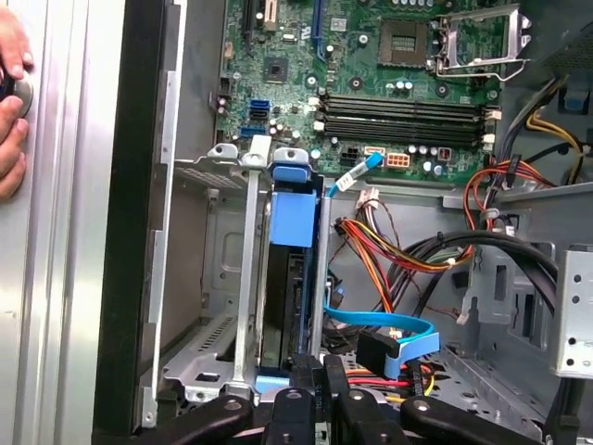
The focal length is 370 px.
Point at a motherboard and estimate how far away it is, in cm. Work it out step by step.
Pixel: (334, 78)
Edge pixels: (220, 85), (499, 92)
Span in pixels = sqrt((499 - 220)**2 + (92 - 85)**2) = 279 px
Actual span ~ 24.4 cm
Depth = focal length * actual span / span in pixels = 370 * 24.4 / 279 = 32.4 cm
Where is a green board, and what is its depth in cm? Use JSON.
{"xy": [348, 19], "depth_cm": 32.3}
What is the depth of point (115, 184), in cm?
17.0
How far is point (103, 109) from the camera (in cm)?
34.6
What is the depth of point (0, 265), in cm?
34.9
